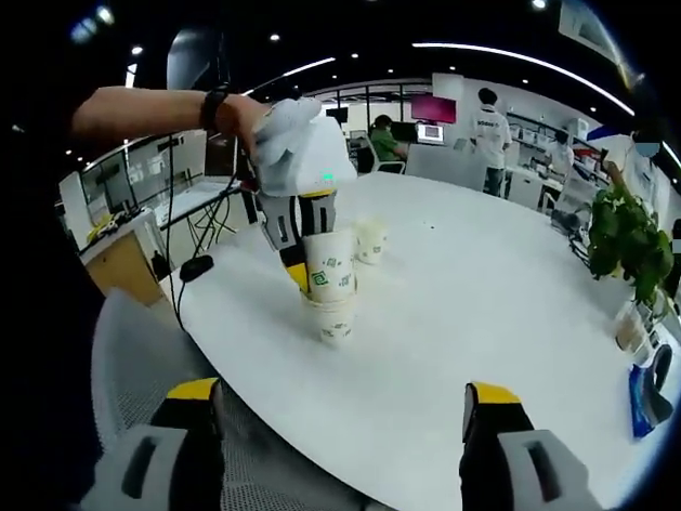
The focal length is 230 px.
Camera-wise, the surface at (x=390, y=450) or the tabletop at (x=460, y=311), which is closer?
the surface at (x=390, y=450)
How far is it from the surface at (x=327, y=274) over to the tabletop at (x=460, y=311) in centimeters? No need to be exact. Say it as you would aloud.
twenty-five centimetres
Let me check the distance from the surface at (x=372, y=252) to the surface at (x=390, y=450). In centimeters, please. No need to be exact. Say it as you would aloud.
thirty-five centimetres
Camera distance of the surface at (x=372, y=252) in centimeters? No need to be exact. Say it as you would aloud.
forty-five centimetres
